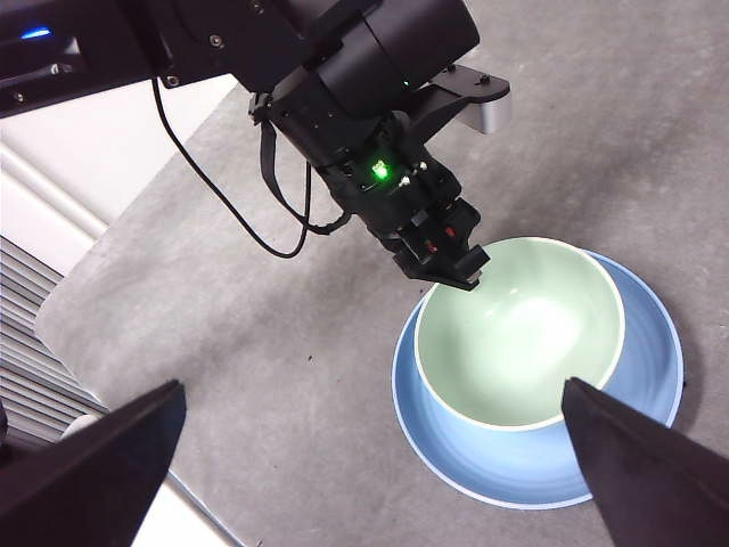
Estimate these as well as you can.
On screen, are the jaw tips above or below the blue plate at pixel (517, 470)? above
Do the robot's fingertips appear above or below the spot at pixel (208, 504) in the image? above
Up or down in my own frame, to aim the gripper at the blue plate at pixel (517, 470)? down
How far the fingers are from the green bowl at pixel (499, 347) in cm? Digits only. 28.9
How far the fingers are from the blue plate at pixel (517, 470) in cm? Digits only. 26.2
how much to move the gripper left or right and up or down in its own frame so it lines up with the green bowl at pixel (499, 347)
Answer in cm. 9.6 right, 12.4 down
